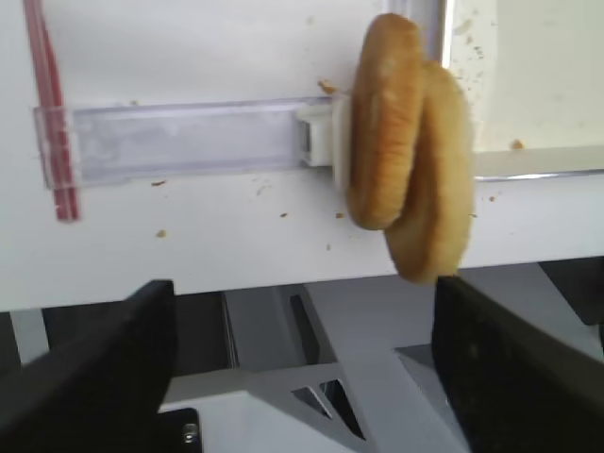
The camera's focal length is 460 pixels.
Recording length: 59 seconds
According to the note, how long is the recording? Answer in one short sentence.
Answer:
The recording is 59 seconds long.
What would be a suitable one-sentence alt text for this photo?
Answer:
Two golden-brown, bread-like pieces lean together on a white surface scattered with crumbs.
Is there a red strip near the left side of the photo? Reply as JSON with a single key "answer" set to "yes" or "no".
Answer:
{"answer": "yes"}
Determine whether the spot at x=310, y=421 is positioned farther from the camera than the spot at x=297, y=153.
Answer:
Yes
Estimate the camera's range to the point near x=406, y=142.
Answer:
About 6.1 inches
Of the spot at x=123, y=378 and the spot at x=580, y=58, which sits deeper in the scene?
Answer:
The spot at x=580, y=58
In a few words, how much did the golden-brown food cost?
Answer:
Can't tell from the photo.
